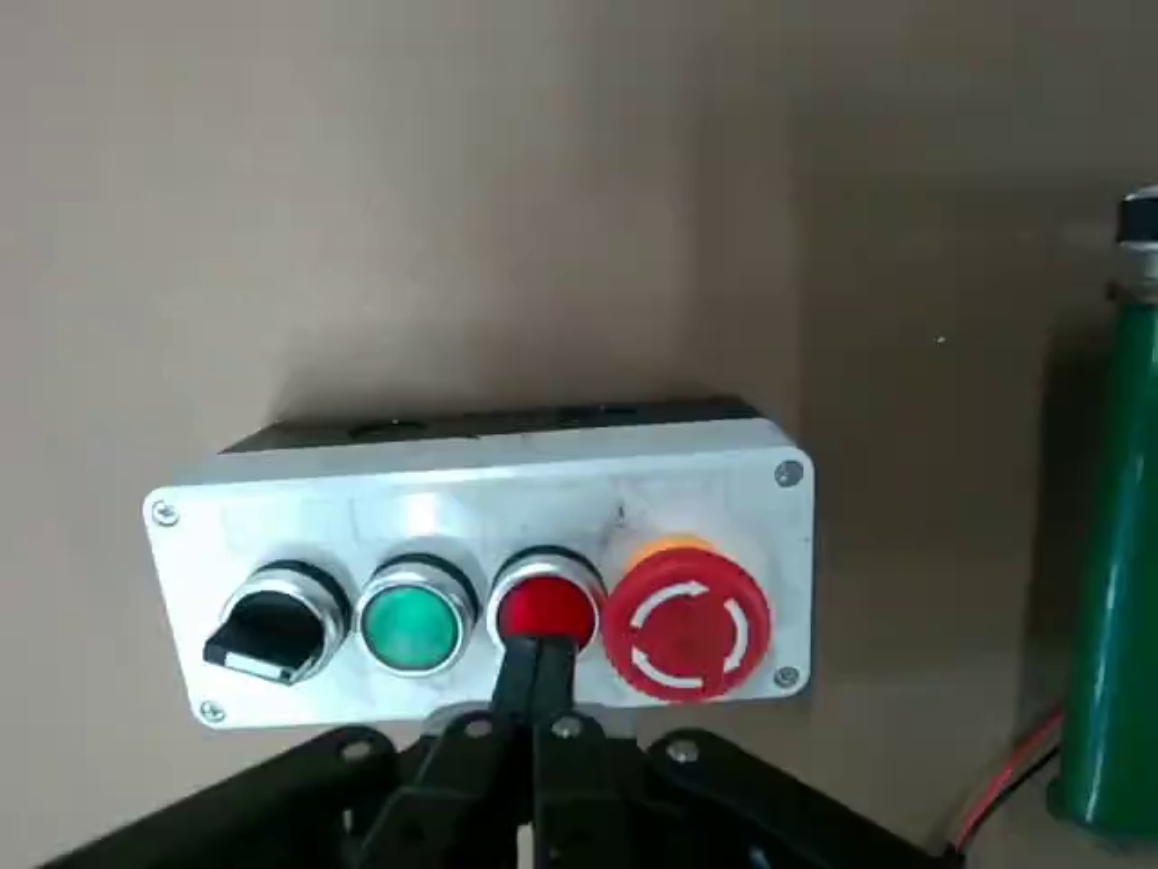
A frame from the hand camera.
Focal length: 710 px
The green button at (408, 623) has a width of 23 mm.
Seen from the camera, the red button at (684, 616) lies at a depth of 158 mm.
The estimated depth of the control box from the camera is 179 mm.
